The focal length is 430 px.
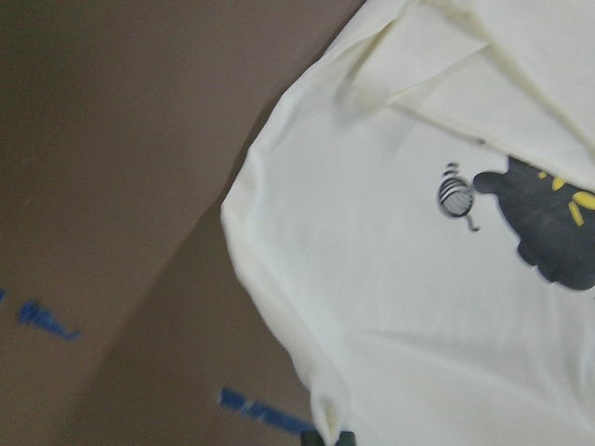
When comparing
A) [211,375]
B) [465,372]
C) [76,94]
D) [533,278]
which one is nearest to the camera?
[76,94]

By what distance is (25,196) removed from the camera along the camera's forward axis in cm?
25.3

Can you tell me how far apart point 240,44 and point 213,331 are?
0.184 metres

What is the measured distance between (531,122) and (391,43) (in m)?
0.137

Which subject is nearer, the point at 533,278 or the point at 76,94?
the point at 76,94

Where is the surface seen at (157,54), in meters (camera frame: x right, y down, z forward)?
(-0.085, -0.104, 0.262)

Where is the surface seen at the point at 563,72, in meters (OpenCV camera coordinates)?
(0.202, -0.117, 0.327)

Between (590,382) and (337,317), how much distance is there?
8.35 inches

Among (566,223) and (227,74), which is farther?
(566,223)

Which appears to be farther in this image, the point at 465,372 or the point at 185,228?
the point at 465,372

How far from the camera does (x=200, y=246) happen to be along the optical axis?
0.275 m

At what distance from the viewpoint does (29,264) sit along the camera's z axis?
256mm

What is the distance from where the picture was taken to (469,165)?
0.330 metres

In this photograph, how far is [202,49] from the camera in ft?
0.878

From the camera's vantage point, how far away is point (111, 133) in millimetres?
260

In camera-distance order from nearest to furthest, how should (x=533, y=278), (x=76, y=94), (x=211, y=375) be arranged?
(x=76, y=94)
(x=211, y=375)
(x=533, y=278)

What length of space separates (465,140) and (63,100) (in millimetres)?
277

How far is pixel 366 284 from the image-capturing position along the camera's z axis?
0.305 meters

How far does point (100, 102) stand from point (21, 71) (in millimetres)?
45

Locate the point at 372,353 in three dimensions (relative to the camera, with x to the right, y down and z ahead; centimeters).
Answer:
(5.2, 9.0, 30.4)

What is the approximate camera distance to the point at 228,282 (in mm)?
280

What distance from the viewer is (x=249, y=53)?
0.897 feet

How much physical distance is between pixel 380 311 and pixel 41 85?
25.9cm
